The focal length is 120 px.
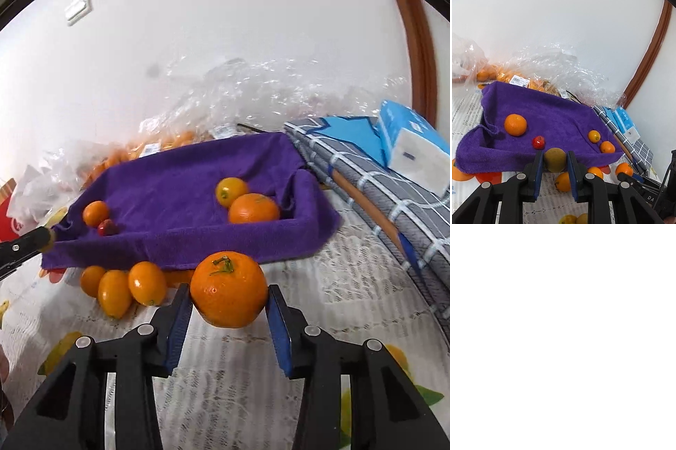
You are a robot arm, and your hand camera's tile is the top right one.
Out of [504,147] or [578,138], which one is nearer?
[504,147]

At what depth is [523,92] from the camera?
0.952 feet

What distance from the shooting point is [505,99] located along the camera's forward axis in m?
0.254

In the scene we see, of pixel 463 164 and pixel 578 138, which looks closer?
pixel 463 164

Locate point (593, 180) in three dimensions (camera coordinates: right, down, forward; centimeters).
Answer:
(2.1, 4.5, 6.8)

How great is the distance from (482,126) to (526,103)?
0.170 m

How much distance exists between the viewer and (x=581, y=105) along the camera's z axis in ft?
1.302

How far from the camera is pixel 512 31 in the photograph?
12.49 inches

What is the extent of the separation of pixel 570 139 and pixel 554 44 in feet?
1.201

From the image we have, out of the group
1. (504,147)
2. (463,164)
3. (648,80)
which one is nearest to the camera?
(463,164)

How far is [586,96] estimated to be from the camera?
1.676 ft

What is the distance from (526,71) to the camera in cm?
37.1

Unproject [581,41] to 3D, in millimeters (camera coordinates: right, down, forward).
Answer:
(79, -305, 435)

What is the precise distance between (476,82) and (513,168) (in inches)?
11.17

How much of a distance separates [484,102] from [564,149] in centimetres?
17.8

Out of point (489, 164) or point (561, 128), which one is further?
point (561, 128)

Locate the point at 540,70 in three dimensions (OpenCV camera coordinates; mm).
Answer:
(-85, -153, 401)

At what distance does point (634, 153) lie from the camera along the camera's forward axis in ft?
1.014

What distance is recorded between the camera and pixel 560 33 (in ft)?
1.273

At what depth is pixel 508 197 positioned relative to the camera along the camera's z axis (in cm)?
4.7

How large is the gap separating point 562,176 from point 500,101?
20.7 centimetres

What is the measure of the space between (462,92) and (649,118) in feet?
2.796

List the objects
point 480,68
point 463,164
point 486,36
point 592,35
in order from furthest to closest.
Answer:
point 592,35, point 486,36, point 480,68, point 463,164
